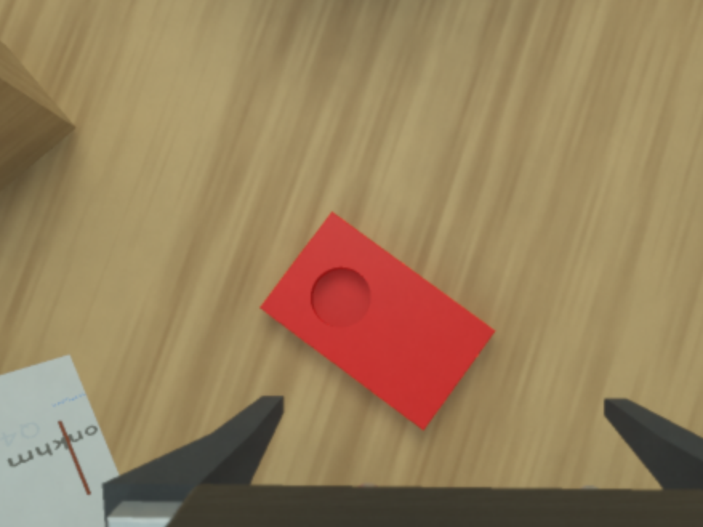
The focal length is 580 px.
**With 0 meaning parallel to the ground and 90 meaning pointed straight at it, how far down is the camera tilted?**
81 degrees

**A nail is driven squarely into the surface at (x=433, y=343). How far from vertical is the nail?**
0 degrees

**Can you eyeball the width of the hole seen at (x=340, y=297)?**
0.8 inches

